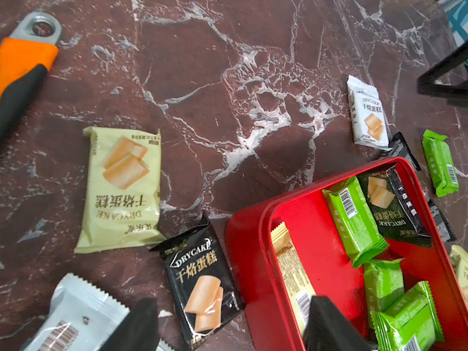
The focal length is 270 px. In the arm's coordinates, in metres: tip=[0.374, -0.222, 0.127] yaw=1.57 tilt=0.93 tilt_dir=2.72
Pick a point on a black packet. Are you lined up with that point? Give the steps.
Black packet: at (191, 253)
Where the gripper would land if it went straight down: (152, 285)
Gap right in the picture ≈ 0.018 m
Gap up in the picture ≈ 0.019 m
Picture right, in the arm's axes = (cos(yaw), sin(yaw)) = (cos(1.57), sin(1.57)) = (0.001, 1.000)
Picture up, in the arm's axes = (-sin(yaw), cos(yaw)) = (-1.000, 0.001)
Move = gap right * picture right + gap up * picture up = 0.018 * (0.001, 1.000) + 0.019 * (-1.000, 0.001) = (-0.019, 0.018) m
New position = tip + move = (0.374, -0.222) + (-0.019, 0.018) = (0.355, -0.204) m
Length of the move = sqrt((-0.019)^2 + 0.018^2) = 0.026 m
Lined up (within 0.02 m)? 0.026 >= 0.02, so no
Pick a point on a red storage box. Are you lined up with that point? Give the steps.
Red storage box: at (256, 221)
Where the gripper would land if it went straight down: (152, 285)
Gap right in the picture ≈ 0.052 m
Gap up in the picture ≈ 0.037 m
Picture right, in the arm's axes = (cos(yaw), sin(yaw)) = (cos(1.57), sin(1.57)) = (0.001, 1.000)
Picture up, in the arm's axes = (-sin(yaw), cos(yaw)) = (-1.000, 0.001)
Move = gap right * picture right + gap up * picture up = 0.052 * (0.001, 1.000) + 0.037 * (-1.000, 0.001) = (-0.037, 0.052) m
New position = tip + move = (0.374, -0.222) + (-0.037, 0.052) = (0.337, -0.170) m
Length of the move = sqrt((-0.037)^2 + 0.052^2) = 0.064 m
Lined up (within 0.02 m)? 0.064 >= 0.02, so no
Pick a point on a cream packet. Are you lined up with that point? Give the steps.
Cream packet: at (124, 170)
Where the gripper would land if it went straight down: (152, 285)
Gap right in the picture ≈ -0.030 m
Gap up in the picture ≈ 0.067 m
Picture right, in the arm's axes = (cos(yaw), sin(yaw)) = (cos(1.57), sin(1.57)) = (0.001, 1.000)
Picture up, in the arm's axes = (-sin(yaw), cos(yaw)) = (-1.000, 0.001)
Move = gap right * picture right + gap up * picture up = -0.030 * (0.001, 1.000) + 0.067 * (-1.000, 0.001) = (-0.067, -0.030) m
New position = tip + move = (0.374, -0.222) + (-0.067, -0.030) = (0.307, -0.252) m
Length of the move = sqrt((-0.067)^2 + (-0.030)^2) = 0.073 m
Lined up (within 0.02 m)? 0.073 >= 0.02, so no
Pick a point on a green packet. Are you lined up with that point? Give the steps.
Green packet: at (364, 243)
Where the gripper would land if it went straight down: (152, 285)
Gap right in the picture ≈ 0.194 m
Gap up in the picture ≈ 0.029 m
Picture right, in the arm's axes = (cos(yaw), sin(yaw)) = (cos(1.57), sin(1.57)) = (0.001, 1.000)
Picture up, in the arm's axes = (-sin(yaw), cos(yaw)) = (-1.000, 0.001)
Move = gap right * picture right + gap up * picture up = 0.194 * (0.001, 1.000) + 0.029 * (-1.000, 0.001) = (-0.029, 0.194) m
New position = tip + move = (0.374, -0.222) + (-0.029, 0.194) = (0.345, -0.028) m
Length of the move = sqrt((-0.029)^2 + 0.194^2) = 0.196 m
Lined up (within 0.02 m)? 0.196 >= 0.02, so no
